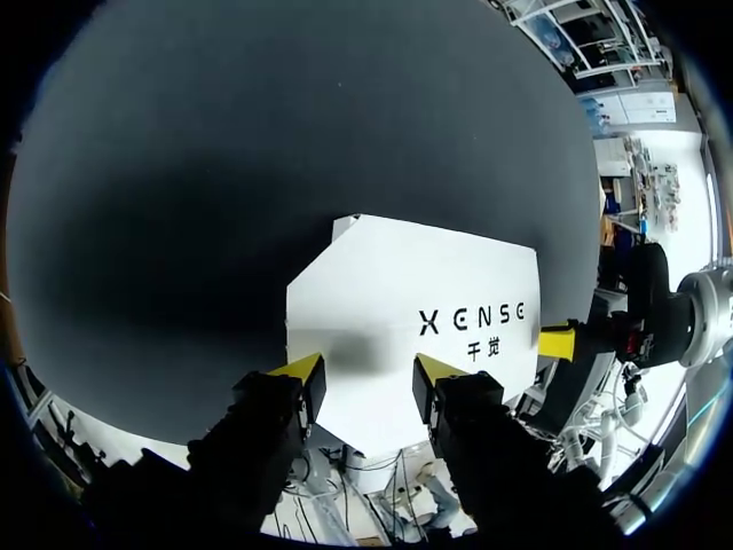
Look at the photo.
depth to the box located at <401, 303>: 13.8 centimetres
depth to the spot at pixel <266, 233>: 15.0 centimetres
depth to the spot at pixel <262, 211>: 14.7 centimetres
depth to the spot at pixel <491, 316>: 17.1 centimetres
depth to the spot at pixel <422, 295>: 14.4 centimetres
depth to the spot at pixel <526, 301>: 19.5 centimetres
